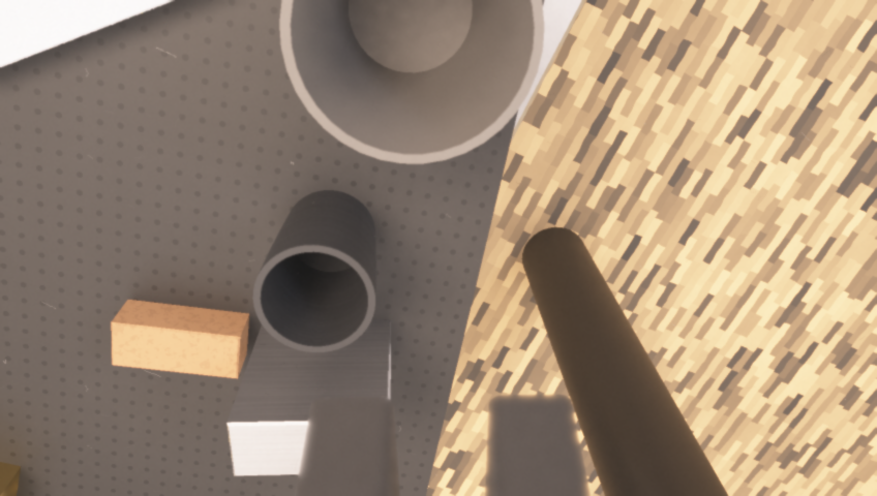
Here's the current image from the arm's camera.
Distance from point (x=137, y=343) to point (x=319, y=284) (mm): 83
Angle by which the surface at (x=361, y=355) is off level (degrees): 90
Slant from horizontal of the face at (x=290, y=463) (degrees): 0
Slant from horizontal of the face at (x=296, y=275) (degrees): 87
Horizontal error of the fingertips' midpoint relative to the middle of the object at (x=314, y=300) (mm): 73
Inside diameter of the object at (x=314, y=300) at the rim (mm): 39
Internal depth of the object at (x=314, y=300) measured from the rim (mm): 59
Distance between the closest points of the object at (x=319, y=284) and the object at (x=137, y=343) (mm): 35
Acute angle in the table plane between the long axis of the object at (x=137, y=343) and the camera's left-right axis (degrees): 9
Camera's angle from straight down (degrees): 24
